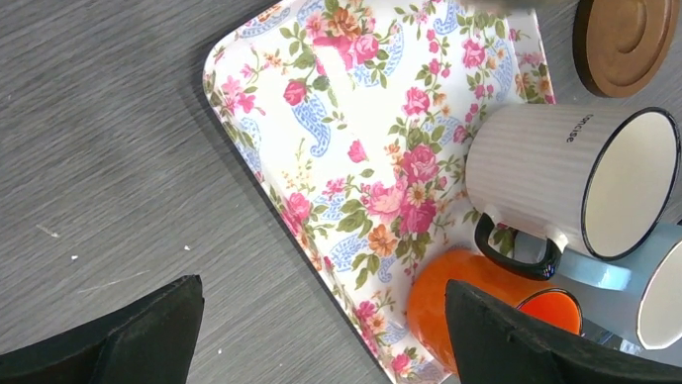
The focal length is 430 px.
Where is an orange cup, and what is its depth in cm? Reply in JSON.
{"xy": [537, 298], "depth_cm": 25.0}
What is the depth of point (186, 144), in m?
0.225
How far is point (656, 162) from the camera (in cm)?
25.5
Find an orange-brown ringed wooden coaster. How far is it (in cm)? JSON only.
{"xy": [625, 23], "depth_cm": 33.0}
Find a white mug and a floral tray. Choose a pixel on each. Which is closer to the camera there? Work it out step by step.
White mug: pixel (572, 166), depth ≈ 22.7 cm
Floral tray: pixel (356, 82), depth ≈ 25.2 cm
Compare the depths: 22.7 < 25.2
Answer: white mug
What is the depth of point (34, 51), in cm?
18.6
